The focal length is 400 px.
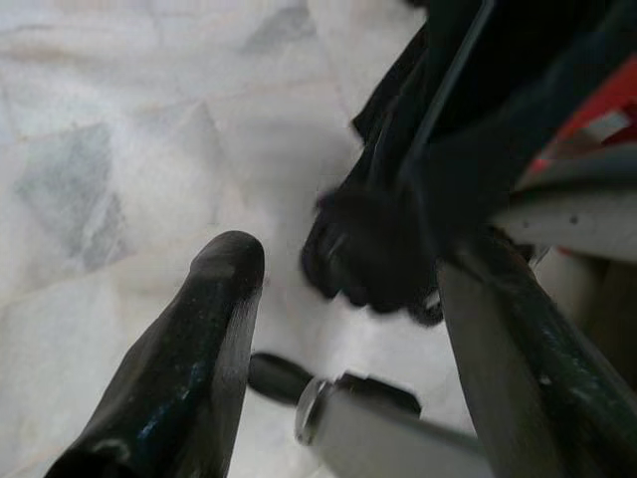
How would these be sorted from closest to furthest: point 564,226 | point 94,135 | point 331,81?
point 564,226 → point 94,135 → point 331,81

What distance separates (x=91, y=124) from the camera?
0.677 meters

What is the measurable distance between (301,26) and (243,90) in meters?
0.202

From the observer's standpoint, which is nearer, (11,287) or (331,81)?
(11,287)

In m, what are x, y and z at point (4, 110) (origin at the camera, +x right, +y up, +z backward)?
(-0.522, 0.217, -0.646)

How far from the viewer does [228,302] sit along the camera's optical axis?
2.69 inches

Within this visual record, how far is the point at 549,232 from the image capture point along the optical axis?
1.153ft

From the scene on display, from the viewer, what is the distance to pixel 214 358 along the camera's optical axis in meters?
0.059

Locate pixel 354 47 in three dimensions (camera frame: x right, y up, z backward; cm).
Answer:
(7.0, 42.0, -85.6)

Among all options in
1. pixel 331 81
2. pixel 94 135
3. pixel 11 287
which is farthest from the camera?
pixel 331 81

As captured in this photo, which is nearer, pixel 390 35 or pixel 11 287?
pixel 11 287

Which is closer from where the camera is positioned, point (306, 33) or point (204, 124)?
point (204, 124)

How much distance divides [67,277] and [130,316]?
115 millimetres

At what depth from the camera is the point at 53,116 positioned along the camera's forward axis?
664 millimetres

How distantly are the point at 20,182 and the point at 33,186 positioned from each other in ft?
0.064

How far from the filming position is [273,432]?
2.128 ft

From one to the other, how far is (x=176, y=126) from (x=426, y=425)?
65.8cm

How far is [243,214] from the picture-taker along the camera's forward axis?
71.8 centimetres

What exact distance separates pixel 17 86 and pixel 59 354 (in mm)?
450

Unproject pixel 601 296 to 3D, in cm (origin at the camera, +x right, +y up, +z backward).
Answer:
(63.1, -12.3, -89.9)

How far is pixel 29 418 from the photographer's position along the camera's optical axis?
1.874 feet

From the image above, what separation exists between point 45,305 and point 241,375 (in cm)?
67.2

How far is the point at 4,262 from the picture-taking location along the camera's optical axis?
60.1cm
